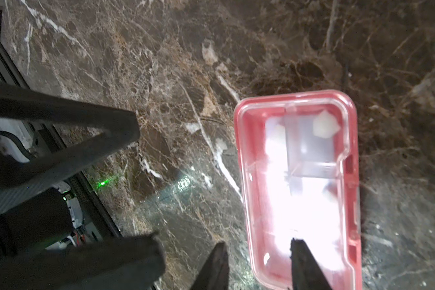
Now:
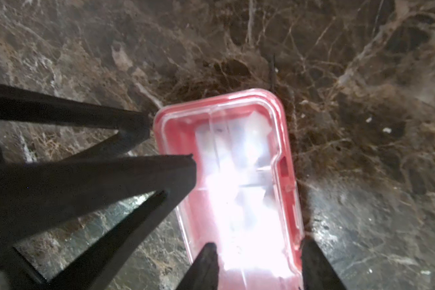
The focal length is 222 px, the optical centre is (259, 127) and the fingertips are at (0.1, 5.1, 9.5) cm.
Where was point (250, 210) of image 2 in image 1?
[309, 199]
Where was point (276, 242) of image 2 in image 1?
[331, 233]
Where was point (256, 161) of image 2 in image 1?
[320, 156]
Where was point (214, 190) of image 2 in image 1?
[276, 177]
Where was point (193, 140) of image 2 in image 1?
[263, 130]
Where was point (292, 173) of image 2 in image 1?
[357, 172]
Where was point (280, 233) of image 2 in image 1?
[337, 226]
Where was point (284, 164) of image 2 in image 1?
[350, 162]
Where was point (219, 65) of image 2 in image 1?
[295, 65]
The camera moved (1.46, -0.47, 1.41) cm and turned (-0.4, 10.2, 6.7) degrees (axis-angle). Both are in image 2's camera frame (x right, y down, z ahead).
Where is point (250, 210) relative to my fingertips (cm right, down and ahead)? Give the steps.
In image 1: (309, 199)
Lens distortion: small
Corrected for the turn = (309, 199) rotated by (0.4, -10.2, -6.7) degrees = (276, 192)
Shift in x = 276 - 250 = 26 px
Pixels from centre = 276 - 259 = 17 px
Depth = (focal length × move right - pixels from centre × move ahead) / shift = (222 × 1.46 - 17 × 1.41) / 26 = (324.12 - 23.97) / 26 = 300.15 / 26 = 11.5 cm
Right of the camera ≈ -0.5 cm
Down from the camera ≈ 4.0 cm
From the fingertips = (right, down, depth) - fingertips = (-0.5, 4.0, 11.5) - (0.1, 5.1, 9.5) = (-0.6, -1.1, 2.0) cm
Would the fingertips close on that exact spot? no
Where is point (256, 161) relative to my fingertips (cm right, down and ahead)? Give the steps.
In image 1: (320, 156)
Lens distortion: small
Corrected for the turn = (320, 156) rotated by (0.4, -10.2, -6.7) degrees = (282, 149)
Shift in x = 282 - 256 = 26 px
Pixels from centre = 282 - 259 = 23 px
Depth = (focal length × move right - pixels from centre × move ahead) / shift = (222 × 1.46 - 23 × 1.41) / 26 = (324.12 - 32.43) / 26 = 291.69 / 26 = 11.2 cm
Right of the camera = (x - centre x) × depth / focal length = (256 - 259) × 11.2 / 222 = -0.2 cm
Down from the camera = (y - centre y) × depth / focal length = (161 - 127) × 11.2 / 222 = 1.7 cm
From the fingertips = (right, down, depth) - fingertips = (-0.2, 1.7, 11.2) - (0.1, 5.1, 9.5) = (-0.3, -3.4, 1.7) cm
Would the fingertips close on that exact spot? no
